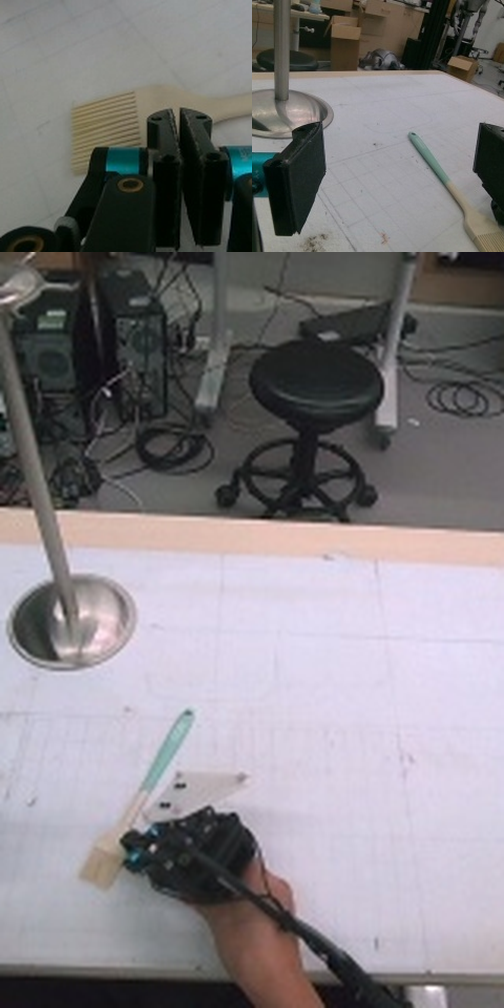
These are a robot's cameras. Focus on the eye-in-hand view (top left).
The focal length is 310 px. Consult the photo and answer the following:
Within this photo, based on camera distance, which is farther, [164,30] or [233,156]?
[164,30]

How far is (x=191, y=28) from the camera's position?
15.4 cm

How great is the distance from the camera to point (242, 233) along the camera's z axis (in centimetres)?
6.4

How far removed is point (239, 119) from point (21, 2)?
15.2 cm

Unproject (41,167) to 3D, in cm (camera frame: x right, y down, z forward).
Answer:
(-3.4, 1.7, 12.8)

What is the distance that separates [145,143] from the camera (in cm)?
10.7

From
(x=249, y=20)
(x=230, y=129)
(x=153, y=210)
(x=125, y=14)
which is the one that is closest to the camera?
(x=153, y=210)

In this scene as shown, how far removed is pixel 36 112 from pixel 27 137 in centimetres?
1.4

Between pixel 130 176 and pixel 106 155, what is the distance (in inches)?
0.58

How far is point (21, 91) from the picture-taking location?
0.153 metres

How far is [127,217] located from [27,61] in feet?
0.419

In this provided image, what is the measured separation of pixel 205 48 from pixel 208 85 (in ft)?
0.074

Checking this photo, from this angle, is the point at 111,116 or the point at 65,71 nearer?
the point at 111,116

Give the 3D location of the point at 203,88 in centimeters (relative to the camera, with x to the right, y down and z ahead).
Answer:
(3.4, -1.6, 13.3)

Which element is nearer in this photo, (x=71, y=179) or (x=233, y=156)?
(x=233, y=156)

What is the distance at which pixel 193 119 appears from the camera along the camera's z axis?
0.092 metres

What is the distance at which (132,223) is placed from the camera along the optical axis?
5.8 cm

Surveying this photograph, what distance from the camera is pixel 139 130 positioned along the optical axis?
0.112 metres

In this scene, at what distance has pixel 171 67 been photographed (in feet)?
0.468

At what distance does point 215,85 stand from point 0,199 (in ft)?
0.329

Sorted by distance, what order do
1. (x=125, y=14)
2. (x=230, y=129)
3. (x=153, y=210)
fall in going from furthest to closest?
(x=125, y=14), (x=230, y=129), (x=153, y=210)

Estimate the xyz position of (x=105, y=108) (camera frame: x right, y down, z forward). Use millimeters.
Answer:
(-9, -8, 137)

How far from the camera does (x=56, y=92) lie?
0.487 ft
